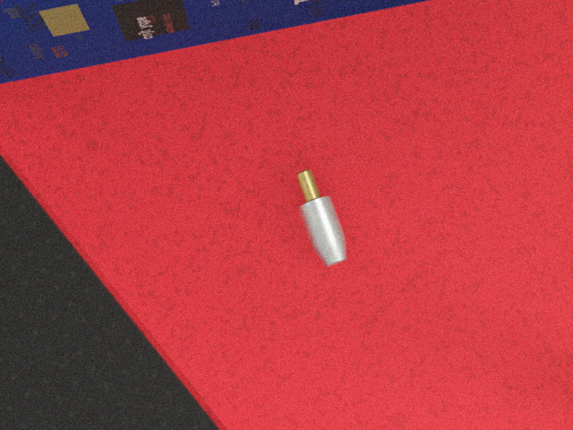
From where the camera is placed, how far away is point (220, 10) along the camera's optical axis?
41.1 centimetres

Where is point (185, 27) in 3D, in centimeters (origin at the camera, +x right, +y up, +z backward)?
(-3.2, 6.0, -42.0)

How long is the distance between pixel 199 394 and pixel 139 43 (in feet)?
0.377

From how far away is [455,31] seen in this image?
17.47 inches

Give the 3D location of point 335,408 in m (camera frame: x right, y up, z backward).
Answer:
(0.016, -0.062, -0.424)

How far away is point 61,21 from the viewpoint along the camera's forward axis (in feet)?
1.282

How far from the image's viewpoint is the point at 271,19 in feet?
1.410

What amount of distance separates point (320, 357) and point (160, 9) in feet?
0.401

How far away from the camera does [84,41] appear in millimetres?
414

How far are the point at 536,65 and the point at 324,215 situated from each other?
89 millimetres

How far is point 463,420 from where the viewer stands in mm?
423

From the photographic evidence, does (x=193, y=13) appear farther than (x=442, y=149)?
No

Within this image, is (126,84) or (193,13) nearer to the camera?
(193,13)

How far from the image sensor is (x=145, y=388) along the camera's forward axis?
109.3 cm

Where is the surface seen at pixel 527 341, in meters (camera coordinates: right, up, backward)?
(0.078, -0.041, -0.427)

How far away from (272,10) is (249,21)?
0.40 inches

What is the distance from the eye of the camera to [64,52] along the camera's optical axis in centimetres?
42.1

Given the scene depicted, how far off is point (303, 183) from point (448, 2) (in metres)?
0.081

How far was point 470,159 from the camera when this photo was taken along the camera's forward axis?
43.7 cm

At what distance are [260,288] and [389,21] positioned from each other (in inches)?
3.93

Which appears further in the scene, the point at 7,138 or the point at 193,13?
the point at 7,138
